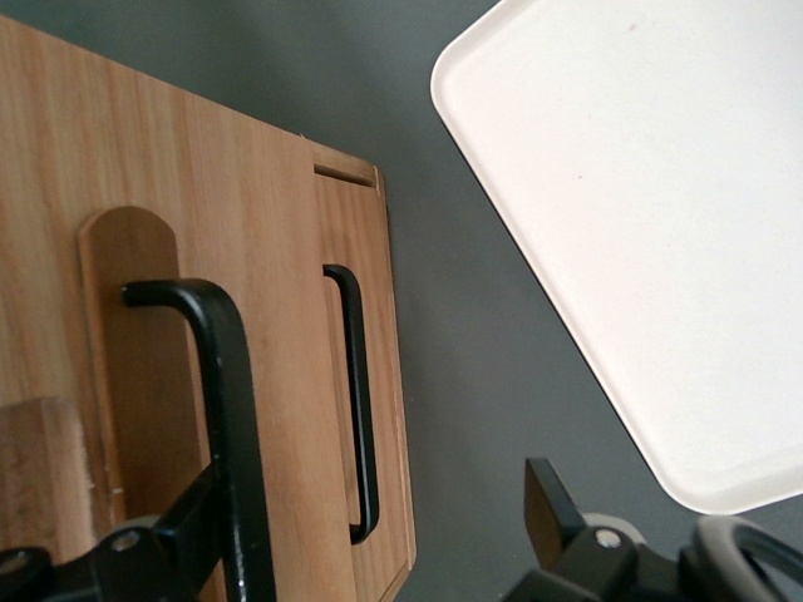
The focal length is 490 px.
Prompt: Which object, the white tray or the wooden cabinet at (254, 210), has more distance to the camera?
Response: the white tray

